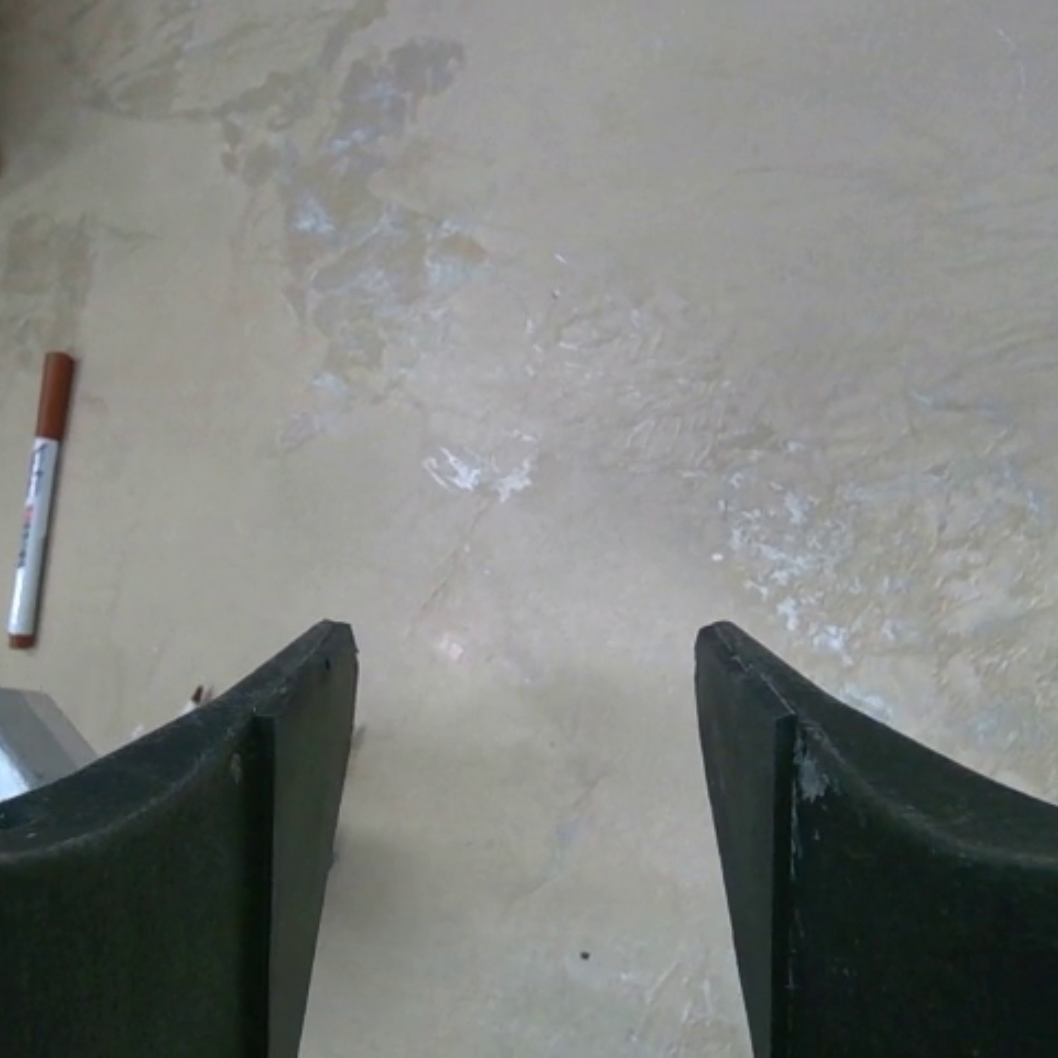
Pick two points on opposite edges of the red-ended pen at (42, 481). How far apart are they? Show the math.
Real span ≈ 14.0 cm
Endpoints: (20, 649), (60, 354)
Span in the image = √((60 − 20)² + (649 − 354)²) = 298 px
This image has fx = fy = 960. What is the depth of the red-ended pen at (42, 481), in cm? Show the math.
Depth = focal length × real span ÷ span in the image = 960 × 14.0 ÷ 298 = 45.1 cm
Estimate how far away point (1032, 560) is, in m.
0.256
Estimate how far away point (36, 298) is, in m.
0.475
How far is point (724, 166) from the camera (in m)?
0.309
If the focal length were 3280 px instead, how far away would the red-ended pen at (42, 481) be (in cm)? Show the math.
Depth = focal length × real span ÷ span in the image = 3280 × 14.0 ÷ 298 = 154.1 cm
